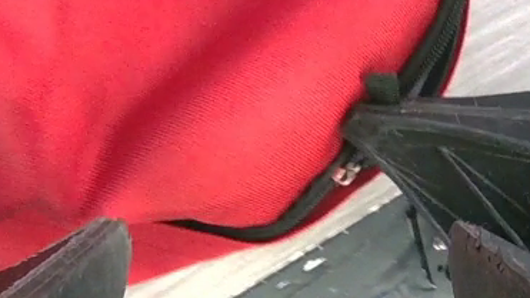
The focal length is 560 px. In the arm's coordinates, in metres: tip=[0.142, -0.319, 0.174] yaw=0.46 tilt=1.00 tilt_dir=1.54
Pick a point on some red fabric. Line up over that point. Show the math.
Red fabric: at (126, 20)
Going straight down, the gripper lands at: (199, 215)
Offset right in the picture ≈ -0.015 m
Offset up in the picture ≈ 0.067 m
Picture right, in the arm's axes = (cos(yaw), sin(yaw)) = (cos(0.46), sin(0.46)) = (0.896, 0.444)
Picture up, in the arm's axes = (-sin(yaw), cos(yaw)) = (-0.444, 0.896)
Move = offset right × picture right + offset up × picture up = -0.015 × (0.896, 0.444) + 0.067 × (-0.444, 0.896) = (-0.043, 0.053) m
Target = tip + move = (0.142, -0.319) + (-0.043, 0.053) = (0.099, -0.266) m
Length of the move = √((-0.043)² + 0.053²) = 0.068 m
Lined up already (within 0.02 m)? 0.068 ≥ 0.02, so no
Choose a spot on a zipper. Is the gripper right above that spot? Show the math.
Zipper: at (425, 74)
Going straight down, the gripper lands at: (199, 215)
Offset right in the picture ≈ 0.077 m
Offset up in the picture ≈ 0.050 m
Picture right, in the arm's axes = (cos(yaw), sin(yaw)) = (cos(0.46), sin(0.46)) = (0.896, 0.444)
Picture up, in the arm's axes = (-sin(yaw), cos(yaw)) = (-0.444, 0.896)
Move = offset right × picture right + offset up × picture up = 0.077 × (0.896, 0.444) + 0.050 × (-0.444, 0.896) = (0.047, 0.079) m
Target = tip + move = (0.142, -0.319) + (0.047, 0.079) = (0.189, -0.240) m
Length of the move = √(0.047² + 0.079²) = 0.092 m
Lined up (within 0.02 m)? 0.092 ≥ 0.02, so no
